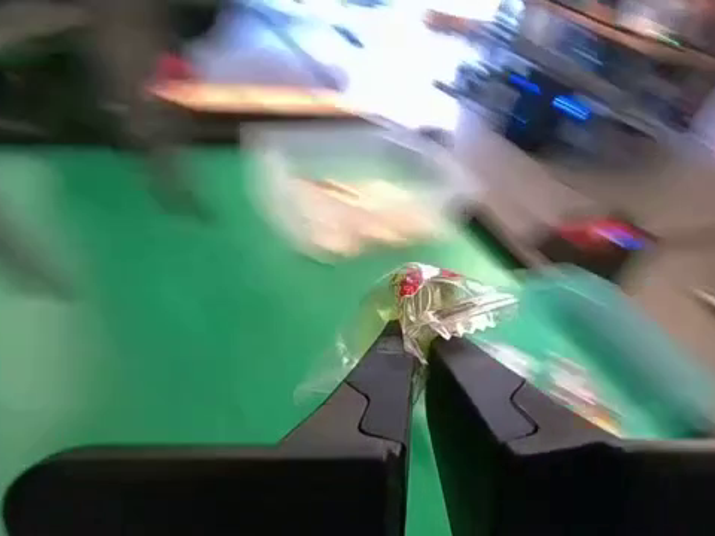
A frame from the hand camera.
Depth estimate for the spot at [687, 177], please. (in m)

3.498

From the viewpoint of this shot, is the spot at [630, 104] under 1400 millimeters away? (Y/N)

N

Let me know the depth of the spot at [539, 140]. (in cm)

306.3

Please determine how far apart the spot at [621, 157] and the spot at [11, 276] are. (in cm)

368.3

